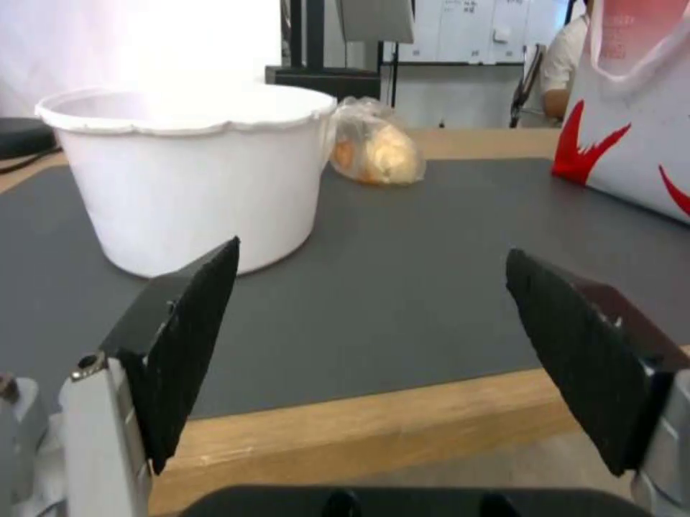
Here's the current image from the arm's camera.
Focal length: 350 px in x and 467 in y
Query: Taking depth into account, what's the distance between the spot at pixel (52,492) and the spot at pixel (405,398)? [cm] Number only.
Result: 15.3
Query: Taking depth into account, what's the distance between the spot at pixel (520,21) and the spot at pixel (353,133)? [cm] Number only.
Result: 320.5
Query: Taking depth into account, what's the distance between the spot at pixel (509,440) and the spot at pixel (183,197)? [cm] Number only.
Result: 22.8
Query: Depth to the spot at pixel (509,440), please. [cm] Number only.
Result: 18.7
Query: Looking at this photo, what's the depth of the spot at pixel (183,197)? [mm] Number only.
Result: 233
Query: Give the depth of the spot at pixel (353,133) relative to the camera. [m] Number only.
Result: 0.458
